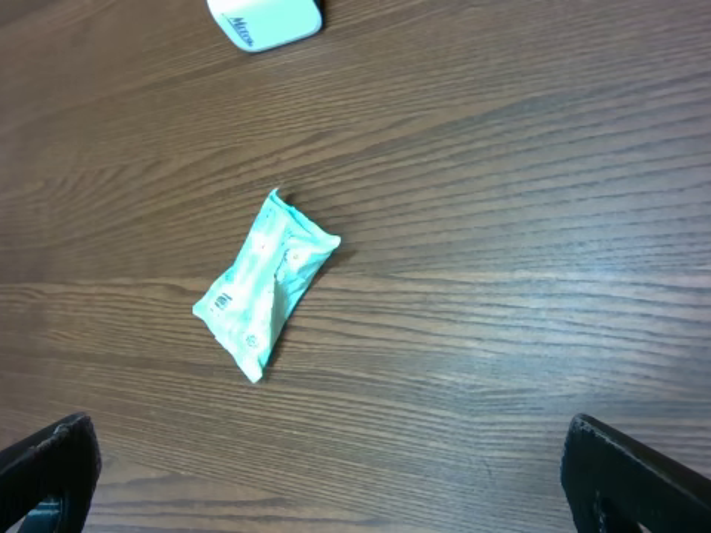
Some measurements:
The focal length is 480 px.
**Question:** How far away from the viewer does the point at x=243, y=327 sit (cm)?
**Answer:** 35.8

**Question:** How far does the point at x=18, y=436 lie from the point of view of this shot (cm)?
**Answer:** 47.0

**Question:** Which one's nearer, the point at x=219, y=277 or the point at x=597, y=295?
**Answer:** point at x=597, y=295

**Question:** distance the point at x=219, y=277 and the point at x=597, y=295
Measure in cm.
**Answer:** 28.4

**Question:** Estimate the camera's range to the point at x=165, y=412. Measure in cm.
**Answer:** 40.2

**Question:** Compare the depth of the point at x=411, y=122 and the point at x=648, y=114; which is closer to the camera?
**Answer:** point at x=648, y=114

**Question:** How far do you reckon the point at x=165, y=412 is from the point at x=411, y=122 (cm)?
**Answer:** 31.3

